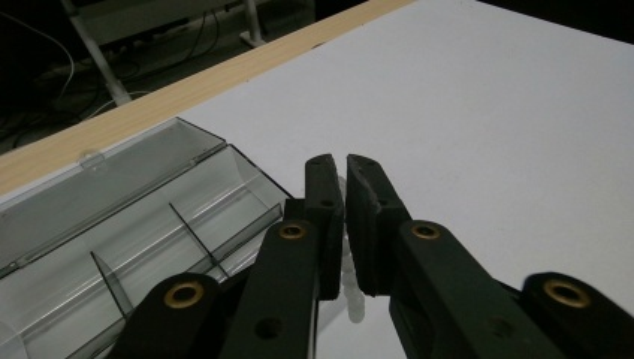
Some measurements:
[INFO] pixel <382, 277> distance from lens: 8.5 cm
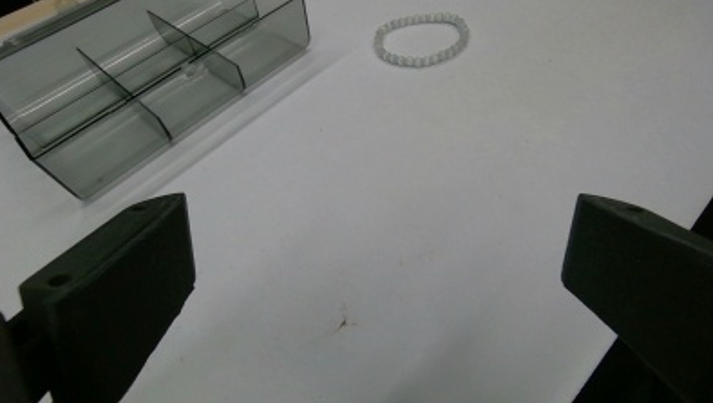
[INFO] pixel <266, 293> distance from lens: 18.3 cm
